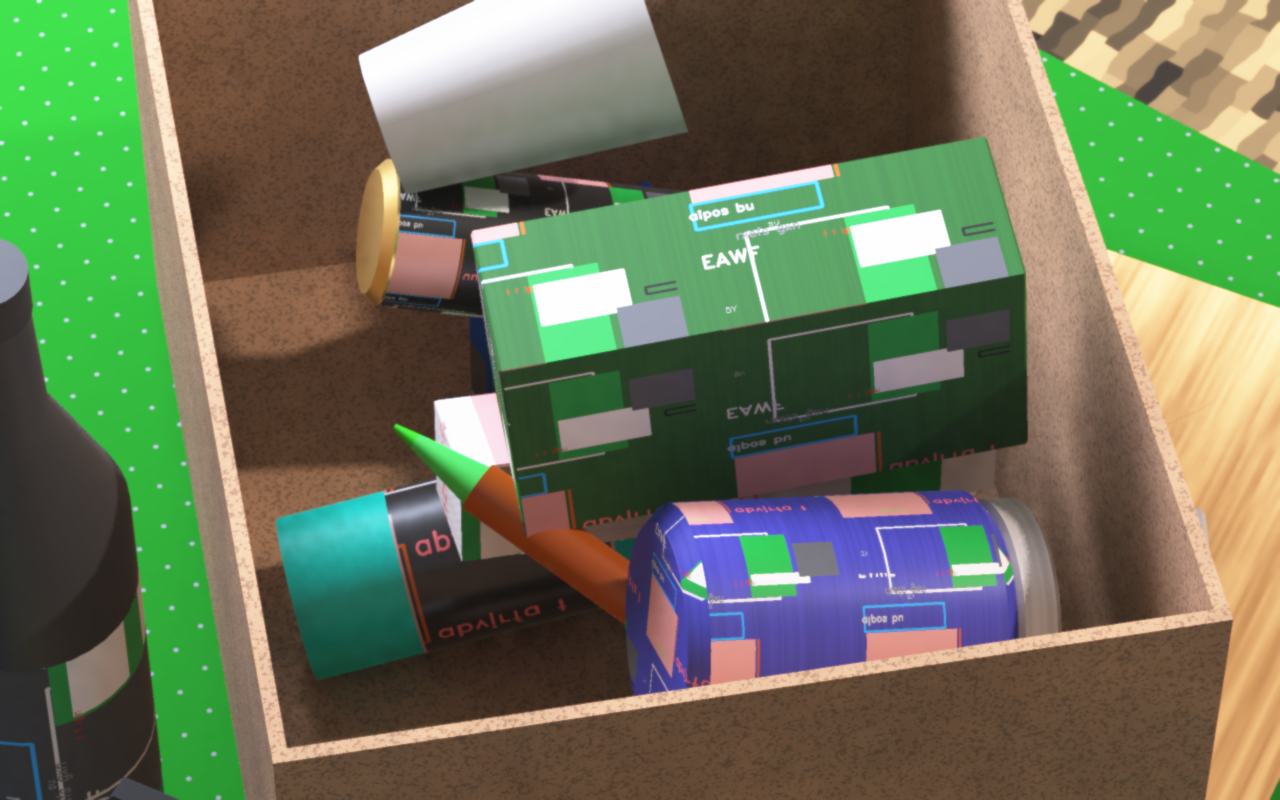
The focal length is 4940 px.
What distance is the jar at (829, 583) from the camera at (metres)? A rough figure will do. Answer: 1.6 m.
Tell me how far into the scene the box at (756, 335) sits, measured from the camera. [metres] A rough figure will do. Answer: 1.6 m.
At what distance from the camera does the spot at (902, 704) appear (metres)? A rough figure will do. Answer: 1.5 m.
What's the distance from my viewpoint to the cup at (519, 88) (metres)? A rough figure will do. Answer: 1.7 m.
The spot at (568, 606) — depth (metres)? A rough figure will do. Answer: 1.8 m.
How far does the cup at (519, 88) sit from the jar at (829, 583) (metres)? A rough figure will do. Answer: 0.2 m.
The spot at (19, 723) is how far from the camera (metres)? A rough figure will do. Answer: 1.6 m.
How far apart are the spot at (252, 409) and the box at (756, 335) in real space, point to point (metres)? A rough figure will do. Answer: 0.3 m.
